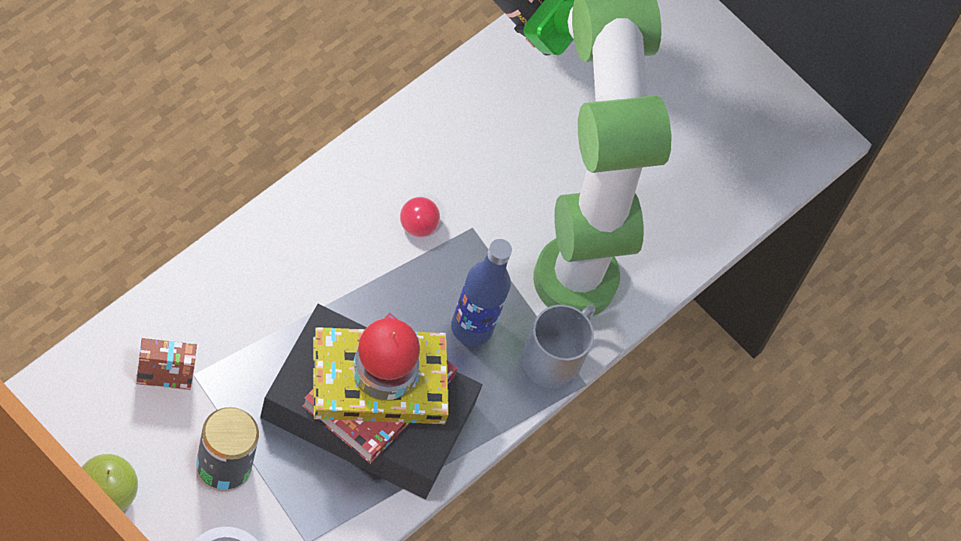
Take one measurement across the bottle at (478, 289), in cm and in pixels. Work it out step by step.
Physical size ≈ 5.9 cm
Endpoints: (464, 284), (505, 299)
Apparent size = √((505 − 464)² + (299 − 284)²) = 44 px
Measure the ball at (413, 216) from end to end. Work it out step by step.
Physical size ≈ 5.6 cm
Endpoints: (399, 216), (439, 216)
Apparent size = 439 − 399 = 40 px
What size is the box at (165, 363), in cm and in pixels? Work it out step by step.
Physical size ≈ 7.2 cm
Endpoints: (139, 360), (193, 367)
Apparent size = √((193 − 139)² + (367 − 360)²) = 54 px
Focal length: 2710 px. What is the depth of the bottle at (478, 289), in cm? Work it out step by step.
Depth = focal length × physical size / apparent size = 2710 × 5.9 / 44 = 363.4 cm
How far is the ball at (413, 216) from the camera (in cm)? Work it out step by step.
Depth = focal length × physical size / apparent size = 2710 × 5.6 / 40 = 379.4 cm
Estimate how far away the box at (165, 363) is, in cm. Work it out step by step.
Depth = focal length × physical size / apparent size = 2710 × 7.2 / 54 = 361.3 cm
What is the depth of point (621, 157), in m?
3.485
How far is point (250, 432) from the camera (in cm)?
351.5
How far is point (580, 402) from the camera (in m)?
4.552
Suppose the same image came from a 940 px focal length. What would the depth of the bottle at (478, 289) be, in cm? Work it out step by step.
Depth = focal length × physical size / apparent size = 940 × 5.9 / 44 = 126.0 cm
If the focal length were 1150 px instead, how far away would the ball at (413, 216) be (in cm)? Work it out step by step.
Depth = focal length × physical size / apparent size = 1150 × 5.6 / 40 = 161.0 cm
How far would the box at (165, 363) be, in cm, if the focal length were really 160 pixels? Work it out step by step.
Depth = focal length × physical size / apparent size = 160 × 7.2 / 54 = 21.3 cm
